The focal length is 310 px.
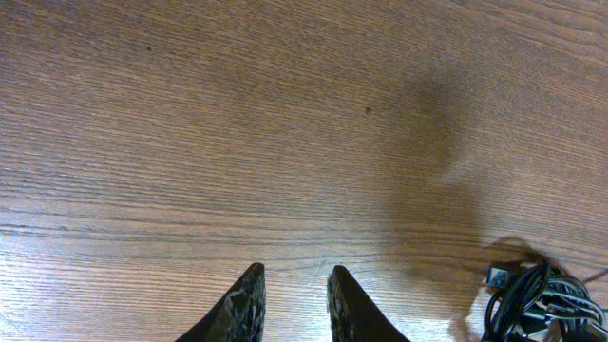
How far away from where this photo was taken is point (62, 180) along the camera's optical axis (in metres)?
0.153

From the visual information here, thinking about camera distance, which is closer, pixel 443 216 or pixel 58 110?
pixel 58 110

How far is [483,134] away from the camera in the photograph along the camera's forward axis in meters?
0.201

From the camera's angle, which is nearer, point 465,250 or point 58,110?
point 58,110

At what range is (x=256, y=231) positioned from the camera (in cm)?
18.0

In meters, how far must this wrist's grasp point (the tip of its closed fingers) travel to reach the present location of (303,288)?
0.107

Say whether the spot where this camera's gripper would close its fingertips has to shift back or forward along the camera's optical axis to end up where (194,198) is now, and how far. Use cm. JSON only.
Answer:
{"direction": "forward", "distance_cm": 7.4}

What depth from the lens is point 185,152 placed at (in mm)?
163

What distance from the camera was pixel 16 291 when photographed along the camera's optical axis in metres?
0.159

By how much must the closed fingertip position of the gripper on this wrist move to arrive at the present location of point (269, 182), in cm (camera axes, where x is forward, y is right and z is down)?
(8.1, -1.9, -2.7)

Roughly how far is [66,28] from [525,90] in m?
0.264

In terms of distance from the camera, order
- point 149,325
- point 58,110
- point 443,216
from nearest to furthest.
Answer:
point 58,110 → point 149,325 → point 443,216

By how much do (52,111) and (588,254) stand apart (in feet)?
1.230

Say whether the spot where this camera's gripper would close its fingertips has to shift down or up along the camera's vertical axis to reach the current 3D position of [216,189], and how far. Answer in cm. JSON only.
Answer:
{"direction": "up", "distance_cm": 2.4}

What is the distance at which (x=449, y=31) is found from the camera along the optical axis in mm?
182

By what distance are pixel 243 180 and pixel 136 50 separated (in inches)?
3.27

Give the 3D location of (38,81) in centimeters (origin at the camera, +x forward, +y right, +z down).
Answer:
(14.3, -12.5, -4.2)

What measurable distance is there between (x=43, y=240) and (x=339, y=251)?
161mm

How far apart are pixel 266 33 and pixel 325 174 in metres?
0.083

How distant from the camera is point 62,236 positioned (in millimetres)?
158

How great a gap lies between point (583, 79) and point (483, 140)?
87 mm

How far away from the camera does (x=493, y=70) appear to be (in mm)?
194

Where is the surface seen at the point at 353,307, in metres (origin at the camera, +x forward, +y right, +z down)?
(0.068, 0.011, 0.030)

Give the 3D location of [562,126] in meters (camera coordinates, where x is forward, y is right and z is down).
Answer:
(0.214, 0.181, -0.031)

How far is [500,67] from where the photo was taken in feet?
0.637

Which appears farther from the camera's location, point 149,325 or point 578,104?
point 578,104

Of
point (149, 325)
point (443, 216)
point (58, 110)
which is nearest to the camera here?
point (58, 110)
